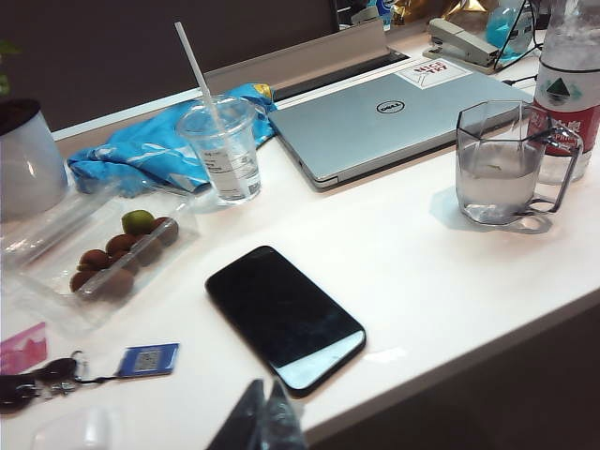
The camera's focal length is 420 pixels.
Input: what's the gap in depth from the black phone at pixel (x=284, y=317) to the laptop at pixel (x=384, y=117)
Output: 8.9 inches.
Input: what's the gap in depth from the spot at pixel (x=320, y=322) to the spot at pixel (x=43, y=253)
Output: 6.3 inches.
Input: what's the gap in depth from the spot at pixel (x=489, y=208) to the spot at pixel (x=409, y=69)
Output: 11.7 inches.
